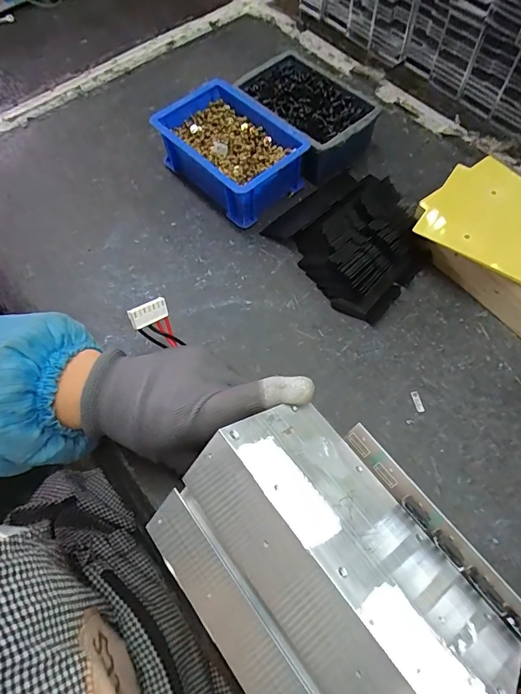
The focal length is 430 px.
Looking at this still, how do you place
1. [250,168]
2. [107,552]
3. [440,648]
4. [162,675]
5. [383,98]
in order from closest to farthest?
[440,648], [162,675], [107,552], [250,168], [383,98]

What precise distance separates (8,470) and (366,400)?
28.7 cm

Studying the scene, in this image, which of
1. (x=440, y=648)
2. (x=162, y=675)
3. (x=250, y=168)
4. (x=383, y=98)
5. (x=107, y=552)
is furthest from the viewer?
(x=383, y=98)

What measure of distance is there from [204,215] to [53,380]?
243mm

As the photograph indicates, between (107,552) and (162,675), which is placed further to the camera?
(107,552)

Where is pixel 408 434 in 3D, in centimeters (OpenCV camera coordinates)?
(12.2, 7.2, 35.4)

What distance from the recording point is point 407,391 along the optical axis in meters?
0.37

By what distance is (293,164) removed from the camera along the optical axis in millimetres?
426

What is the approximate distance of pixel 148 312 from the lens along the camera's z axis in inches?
12.44

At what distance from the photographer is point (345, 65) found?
571 millimetres

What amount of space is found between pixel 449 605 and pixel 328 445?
10.0 cm

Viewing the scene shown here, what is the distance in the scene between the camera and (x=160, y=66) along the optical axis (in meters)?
0.56

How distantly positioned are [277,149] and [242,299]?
0.532 feet

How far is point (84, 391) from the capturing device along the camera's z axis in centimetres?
29.4

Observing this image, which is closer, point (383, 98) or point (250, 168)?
point (250, 168)

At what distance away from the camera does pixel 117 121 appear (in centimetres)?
51.7

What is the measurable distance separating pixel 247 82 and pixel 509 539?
499 mm

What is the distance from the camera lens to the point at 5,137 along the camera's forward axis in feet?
1.67

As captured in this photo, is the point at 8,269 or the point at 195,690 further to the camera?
the point at 8,269

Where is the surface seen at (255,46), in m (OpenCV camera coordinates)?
(-0.006, -0.405, 0.589)

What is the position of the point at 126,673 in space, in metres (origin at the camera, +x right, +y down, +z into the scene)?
(-0.087, 0.212, 0.279)

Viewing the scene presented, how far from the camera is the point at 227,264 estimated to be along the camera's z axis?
1.411 ft

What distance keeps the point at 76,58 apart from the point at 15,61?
79 mm
